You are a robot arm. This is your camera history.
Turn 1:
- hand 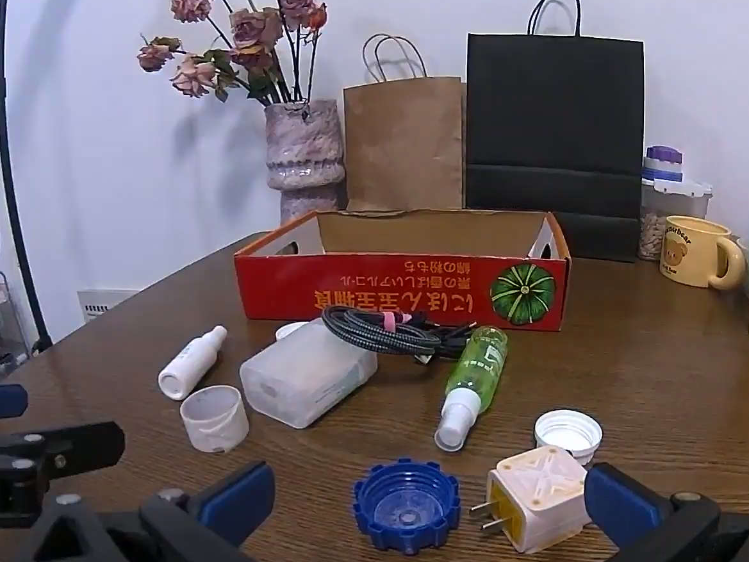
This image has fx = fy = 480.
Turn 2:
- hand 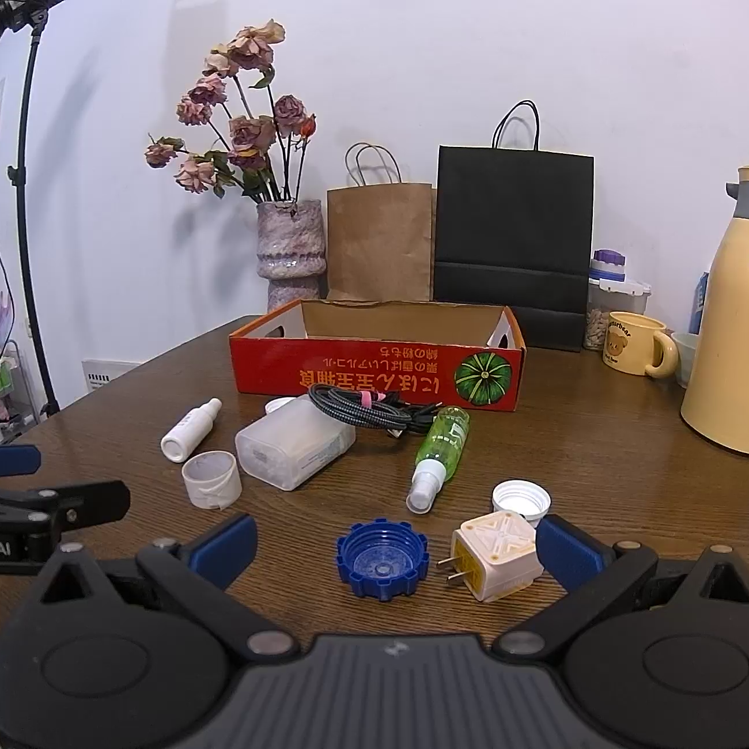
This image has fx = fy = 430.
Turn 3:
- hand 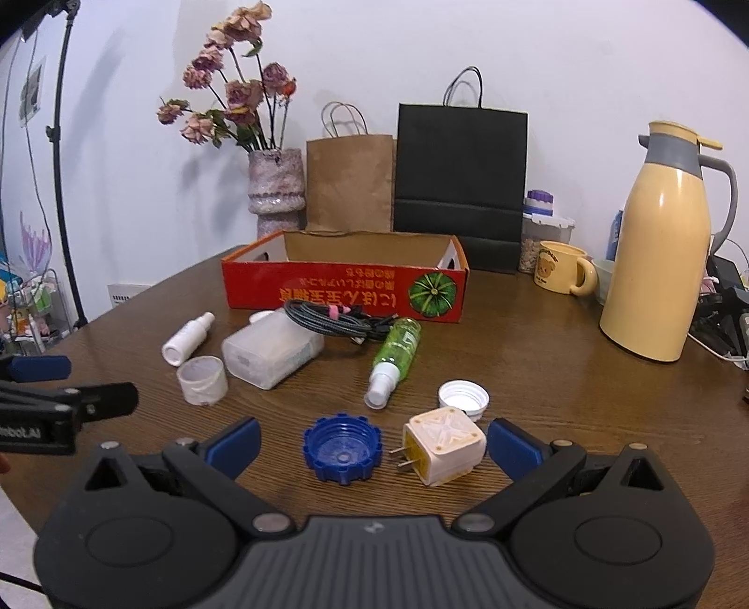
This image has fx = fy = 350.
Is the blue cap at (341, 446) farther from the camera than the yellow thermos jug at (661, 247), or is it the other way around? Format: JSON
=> {"result": "yellow thermos jug"}
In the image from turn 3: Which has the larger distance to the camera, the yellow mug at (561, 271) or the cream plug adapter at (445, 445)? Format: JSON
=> {"result": "yellow mug"}
